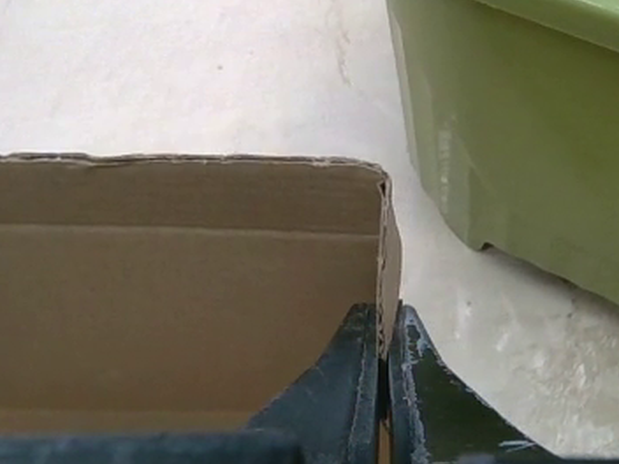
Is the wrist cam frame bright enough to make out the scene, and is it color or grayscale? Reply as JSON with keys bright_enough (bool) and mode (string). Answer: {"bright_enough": true, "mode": "color"}
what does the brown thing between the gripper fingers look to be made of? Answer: Corrugated cardboard
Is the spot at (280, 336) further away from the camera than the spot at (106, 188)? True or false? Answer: true
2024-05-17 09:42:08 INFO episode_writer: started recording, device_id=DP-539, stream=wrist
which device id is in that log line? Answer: DP-539
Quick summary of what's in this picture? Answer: Dark gripper fingers are around the edge of an open brown cardboard box, with a green plastic-looking container to the right on a pale, stained surface.
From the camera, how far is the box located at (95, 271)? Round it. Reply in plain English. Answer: About 18 cm.
